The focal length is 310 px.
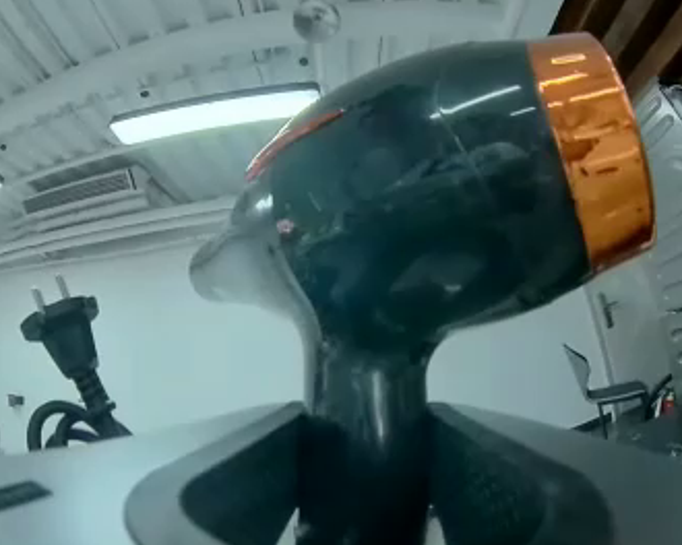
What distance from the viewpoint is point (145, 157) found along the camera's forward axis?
211.0cm

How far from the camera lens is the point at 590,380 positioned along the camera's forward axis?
7.110 ft

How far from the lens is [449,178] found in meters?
0.066

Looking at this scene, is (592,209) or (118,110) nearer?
(592,209)

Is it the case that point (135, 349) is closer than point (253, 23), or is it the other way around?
point (253, 23)

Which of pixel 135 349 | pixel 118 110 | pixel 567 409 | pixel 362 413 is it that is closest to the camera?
pixel 362 413

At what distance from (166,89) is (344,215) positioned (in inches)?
84.41

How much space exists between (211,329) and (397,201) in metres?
2.722

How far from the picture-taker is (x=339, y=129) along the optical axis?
0.075 metres

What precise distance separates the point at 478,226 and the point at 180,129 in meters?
1.880

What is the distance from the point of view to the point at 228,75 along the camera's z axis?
1.596 meters

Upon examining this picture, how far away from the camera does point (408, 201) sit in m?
0.070

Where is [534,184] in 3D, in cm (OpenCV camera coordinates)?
(4.3, -1.9, 6.1)

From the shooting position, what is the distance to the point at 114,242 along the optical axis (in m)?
2.698

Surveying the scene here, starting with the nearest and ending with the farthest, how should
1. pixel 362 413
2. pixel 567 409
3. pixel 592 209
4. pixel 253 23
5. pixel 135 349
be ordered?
pixel 592 209 < pixel 362 413 < pixel 253 23 < pixel 567 409 < pixel 135 349

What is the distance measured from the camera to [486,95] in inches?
2.47

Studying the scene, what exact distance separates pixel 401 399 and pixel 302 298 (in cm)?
4.2

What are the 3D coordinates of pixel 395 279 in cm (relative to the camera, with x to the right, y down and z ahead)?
(1.4, 0.2, 7.8)

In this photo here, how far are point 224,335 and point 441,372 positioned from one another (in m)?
1.754

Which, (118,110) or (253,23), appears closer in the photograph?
(253,23)

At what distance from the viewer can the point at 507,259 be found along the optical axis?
7.0 cm

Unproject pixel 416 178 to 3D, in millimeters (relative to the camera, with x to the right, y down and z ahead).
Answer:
(17, -22, 69)

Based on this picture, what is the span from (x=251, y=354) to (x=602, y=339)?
3022mm
